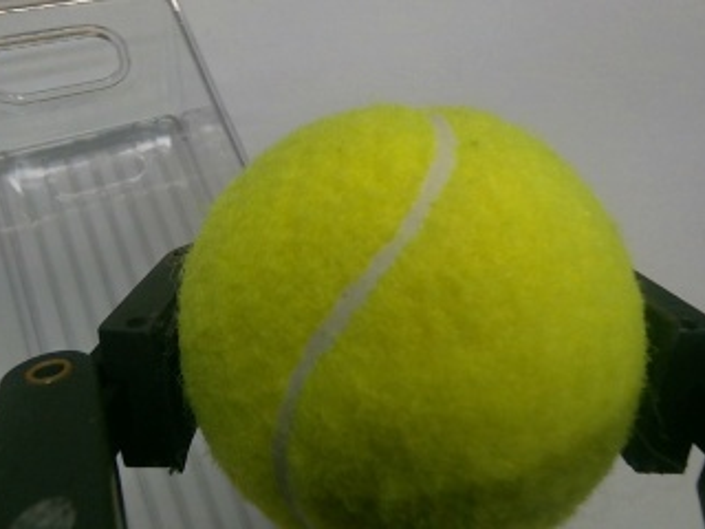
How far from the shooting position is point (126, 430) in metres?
0.072

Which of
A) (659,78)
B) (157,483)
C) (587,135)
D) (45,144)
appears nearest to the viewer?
(157,483)

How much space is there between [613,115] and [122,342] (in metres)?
0.345

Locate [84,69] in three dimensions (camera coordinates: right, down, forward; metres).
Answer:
(-0.138, -0.100, 0.239)

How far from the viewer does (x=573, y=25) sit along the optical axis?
348 mm

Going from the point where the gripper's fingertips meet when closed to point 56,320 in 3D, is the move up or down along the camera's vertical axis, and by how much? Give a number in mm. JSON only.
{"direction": "down", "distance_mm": 22}

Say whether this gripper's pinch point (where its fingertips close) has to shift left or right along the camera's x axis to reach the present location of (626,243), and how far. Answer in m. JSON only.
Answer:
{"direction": "right", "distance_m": 0.154}

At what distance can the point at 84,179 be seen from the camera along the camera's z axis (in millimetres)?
226

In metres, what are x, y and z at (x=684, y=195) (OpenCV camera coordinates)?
(0.209, -0.044, 0.308)

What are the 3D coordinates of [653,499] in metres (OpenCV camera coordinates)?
(0.140, 0.109, 0.226)

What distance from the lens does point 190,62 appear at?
10.37 inches

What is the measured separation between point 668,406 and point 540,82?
11.45 inches

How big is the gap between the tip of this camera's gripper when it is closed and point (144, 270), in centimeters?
14.5

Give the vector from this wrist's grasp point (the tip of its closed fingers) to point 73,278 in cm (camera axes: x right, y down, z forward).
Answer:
(-13.0, 0.4, 9.7)

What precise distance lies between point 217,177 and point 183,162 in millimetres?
19

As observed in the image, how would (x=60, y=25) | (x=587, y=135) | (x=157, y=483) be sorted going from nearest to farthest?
(x=157, y=483), (x=60, y=25), (x=587, y=135)

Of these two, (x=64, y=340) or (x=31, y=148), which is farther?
(x=31, y=148)

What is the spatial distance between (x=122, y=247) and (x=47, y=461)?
185 mm

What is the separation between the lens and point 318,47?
0.950ft

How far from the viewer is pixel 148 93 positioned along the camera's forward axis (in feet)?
0.821

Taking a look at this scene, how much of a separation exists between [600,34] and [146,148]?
0.323m

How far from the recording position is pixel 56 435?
0.055m

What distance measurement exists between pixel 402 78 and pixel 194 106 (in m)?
0.125

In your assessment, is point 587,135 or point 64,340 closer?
point 64,340

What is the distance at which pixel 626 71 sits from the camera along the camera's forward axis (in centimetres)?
34.2

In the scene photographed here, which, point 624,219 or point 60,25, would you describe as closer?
point 60,25

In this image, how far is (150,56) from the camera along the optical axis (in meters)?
0.255
